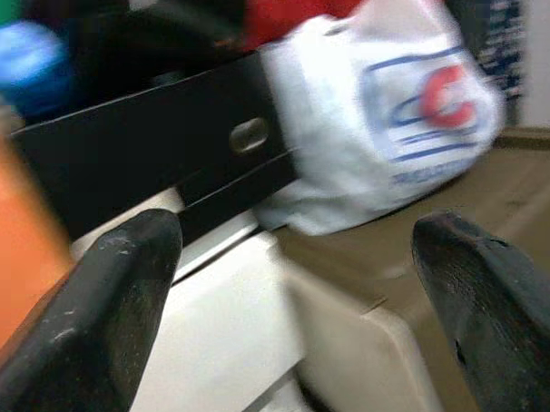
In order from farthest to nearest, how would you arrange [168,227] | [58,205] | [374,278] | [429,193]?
[429,193]
[374,278]
[58,205]
[168,227]

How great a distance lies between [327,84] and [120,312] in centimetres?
32.4

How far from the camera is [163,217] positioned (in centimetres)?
9.2

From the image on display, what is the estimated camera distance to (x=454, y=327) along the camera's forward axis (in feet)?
0.264

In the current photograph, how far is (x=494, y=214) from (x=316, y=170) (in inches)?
6.33

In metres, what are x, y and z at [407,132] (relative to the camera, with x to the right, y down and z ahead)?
(0.128, -0.071, 0.358)

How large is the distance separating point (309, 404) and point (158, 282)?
1.324 feet

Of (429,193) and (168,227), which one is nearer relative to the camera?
(168,227)

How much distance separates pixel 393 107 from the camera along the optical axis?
0.352 meters

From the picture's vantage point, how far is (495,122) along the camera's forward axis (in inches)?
15.33

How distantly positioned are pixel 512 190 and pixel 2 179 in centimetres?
41.4

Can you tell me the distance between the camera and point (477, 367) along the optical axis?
0.072 metres

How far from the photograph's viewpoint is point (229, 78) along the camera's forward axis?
0.289 metres

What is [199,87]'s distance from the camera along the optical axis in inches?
10.87

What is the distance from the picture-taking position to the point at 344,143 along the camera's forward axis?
348mm

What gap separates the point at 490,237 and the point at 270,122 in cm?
26.5

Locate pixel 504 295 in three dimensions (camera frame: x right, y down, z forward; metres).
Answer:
(0.039, 0.015, 0.063)

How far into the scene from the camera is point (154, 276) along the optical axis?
3.15 inches

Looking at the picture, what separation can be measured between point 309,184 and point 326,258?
0.255 feet

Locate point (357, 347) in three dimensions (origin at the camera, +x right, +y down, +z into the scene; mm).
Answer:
(62, 106, 278)

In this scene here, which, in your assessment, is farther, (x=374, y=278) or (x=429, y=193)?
(x=429, y=193)

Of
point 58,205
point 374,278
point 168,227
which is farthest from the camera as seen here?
point 374,278

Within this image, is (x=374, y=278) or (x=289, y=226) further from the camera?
(x=289, y=226)
